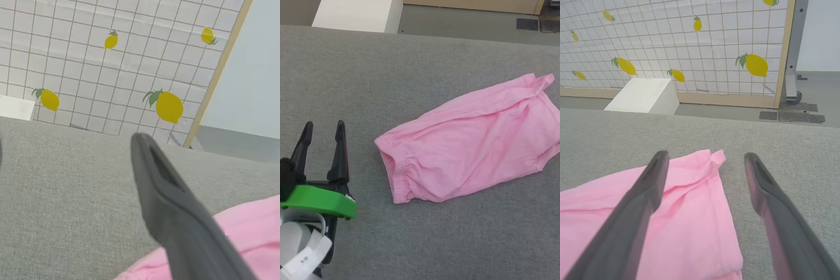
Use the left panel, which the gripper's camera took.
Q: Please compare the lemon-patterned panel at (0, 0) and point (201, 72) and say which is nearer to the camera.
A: The lemon-patterned panel at (0, 0)
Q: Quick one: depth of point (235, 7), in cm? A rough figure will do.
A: 84 centimetres
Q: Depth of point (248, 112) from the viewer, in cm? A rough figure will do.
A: 120 centimetres
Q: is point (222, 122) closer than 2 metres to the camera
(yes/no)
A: Yes
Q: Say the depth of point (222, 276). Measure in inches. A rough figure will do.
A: 3 inches
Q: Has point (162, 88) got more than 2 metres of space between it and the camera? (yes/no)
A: No
